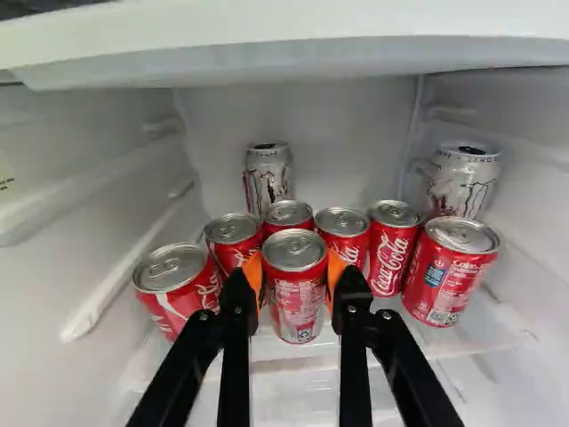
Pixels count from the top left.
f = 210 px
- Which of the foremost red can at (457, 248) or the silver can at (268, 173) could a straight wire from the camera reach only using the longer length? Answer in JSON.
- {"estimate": "the silver can"}
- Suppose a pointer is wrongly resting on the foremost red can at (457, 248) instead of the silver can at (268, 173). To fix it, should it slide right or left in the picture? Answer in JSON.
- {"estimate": "left"}
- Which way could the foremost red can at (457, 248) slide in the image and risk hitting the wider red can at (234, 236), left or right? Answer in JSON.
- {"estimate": "left"}
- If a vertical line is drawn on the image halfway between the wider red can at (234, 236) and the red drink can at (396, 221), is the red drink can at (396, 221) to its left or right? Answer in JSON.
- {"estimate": "right"}
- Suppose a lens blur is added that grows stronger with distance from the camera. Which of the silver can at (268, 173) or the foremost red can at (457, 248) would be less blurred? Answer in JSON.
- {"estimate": "the foremost red can"}
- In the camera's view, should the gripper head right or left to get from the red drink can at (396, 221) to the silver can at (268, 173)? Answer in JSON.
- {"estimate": "left"}
